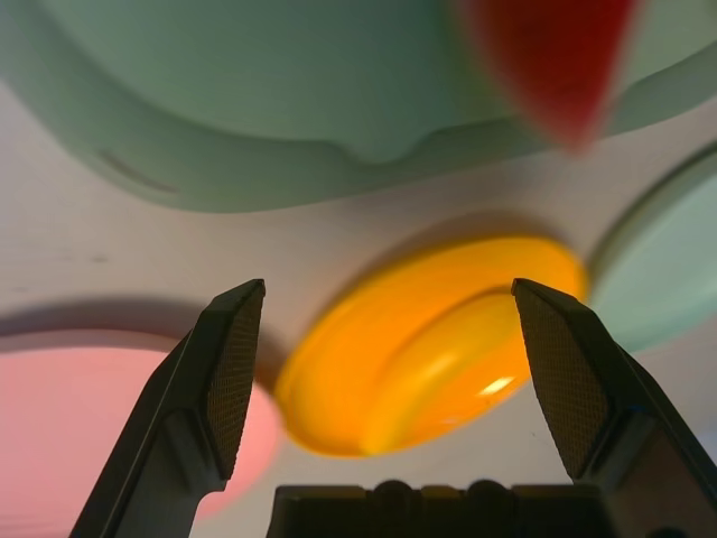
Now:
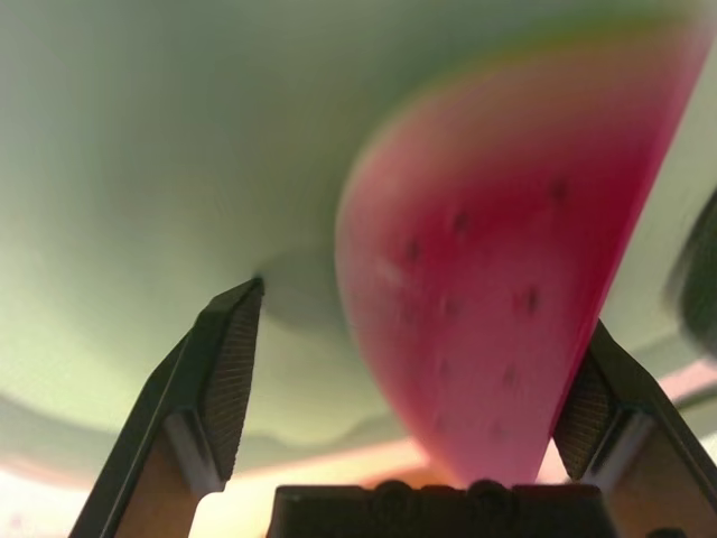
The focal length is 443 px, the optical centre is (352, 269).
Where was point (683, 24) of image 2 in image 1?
out of view
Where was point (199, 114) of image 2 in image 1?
out of view
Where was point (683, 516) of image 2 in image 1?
on the gripper
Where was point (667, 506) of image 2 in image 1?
on the gripper
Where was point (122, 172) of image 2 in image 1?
out of view
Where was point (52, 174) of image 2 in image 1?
out of view
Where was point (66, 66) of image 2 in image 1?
out of view
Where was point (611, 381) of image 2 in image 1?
on the gripper
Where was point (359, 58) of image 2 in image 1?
out of view
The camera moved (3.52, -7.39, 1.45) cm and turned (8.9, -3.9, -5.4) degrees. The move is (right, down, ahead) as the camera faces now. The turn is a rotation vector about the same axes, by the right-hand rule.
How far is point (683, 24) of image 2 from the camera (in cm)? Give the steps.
Match in image 1: out of view, so can't triangulate
Depth ≈ 10.8 cm
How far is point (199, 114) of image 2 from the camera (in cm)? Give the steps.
Match in image 1: out of view, so can't triangulate
Depth ≈ 10.5 cm
